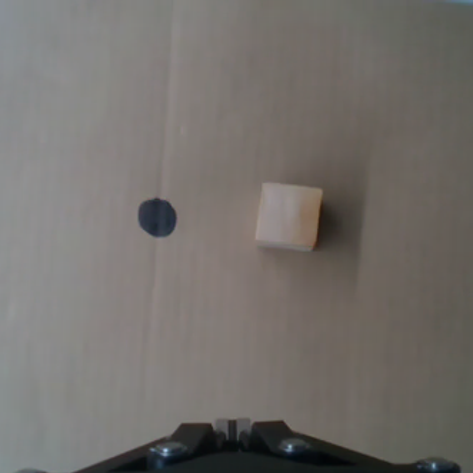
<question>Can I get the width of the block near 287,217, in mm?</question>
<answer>around 31 mm</answer>
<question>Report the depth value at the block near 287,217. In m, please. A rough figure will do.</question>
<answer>around 0.32 m</answer>
